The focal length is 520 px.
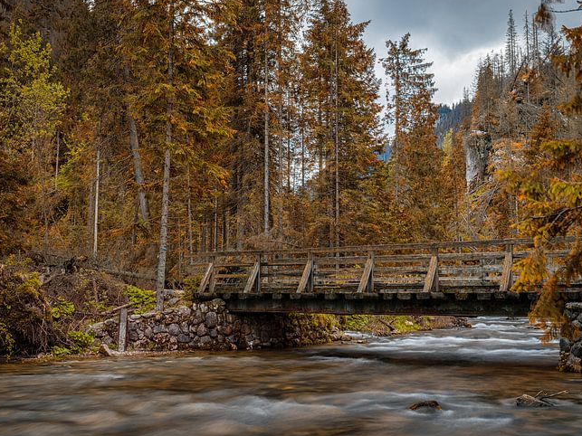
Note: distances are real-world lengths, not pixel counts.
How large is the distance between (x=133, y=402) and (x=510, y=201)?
32432mm

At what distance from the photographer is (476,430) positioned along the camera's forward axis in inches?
313

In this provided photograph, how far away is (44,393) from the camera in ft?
33.6

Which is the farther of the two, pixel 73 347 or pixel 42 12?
pixel 42 12

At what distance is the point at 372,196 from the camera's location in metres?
25.9

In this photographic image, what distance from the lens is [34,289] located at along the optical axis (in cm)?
1416

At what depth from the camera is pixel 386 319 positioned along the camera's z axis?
26.1 meters

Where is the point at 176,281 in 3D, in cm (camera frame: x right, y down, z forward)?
(-490, 274, 2232)

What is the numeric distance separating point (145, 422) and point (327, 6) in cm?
2296

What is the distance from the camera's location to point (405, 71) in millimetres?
38427

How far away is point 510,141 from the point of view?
29252mm

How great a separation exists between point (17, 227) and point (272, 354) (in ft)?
31.2

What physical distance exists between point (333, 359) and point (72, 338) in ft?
25.8

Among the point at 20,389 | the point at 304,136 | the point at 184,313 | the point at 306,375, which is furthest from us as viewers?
the point at 304,136

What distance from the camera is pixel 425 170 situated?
1416 inches

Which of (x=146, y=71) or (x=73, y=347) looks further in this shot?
(x=146, y=71)

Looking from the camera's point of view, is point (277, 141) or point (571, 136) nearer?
point (571, 136)

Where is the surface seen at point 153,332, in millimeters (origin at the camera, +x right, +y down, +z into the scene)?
(-4467, 3713, 16899)

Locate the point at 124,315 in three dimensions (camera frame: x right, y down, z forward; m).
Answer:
(-5.15, 3.00, 16.07)

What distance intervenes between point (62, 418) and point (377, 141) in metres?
25.1

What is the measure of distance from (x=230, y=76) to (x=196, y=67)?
25.6ft

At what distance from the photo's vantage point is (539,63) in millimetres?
7326

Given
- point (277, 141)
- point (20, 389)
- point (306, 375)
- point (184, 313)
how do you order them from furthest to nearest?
point (277, 141), point (184, 313), point (306, 375), point (20, 389)
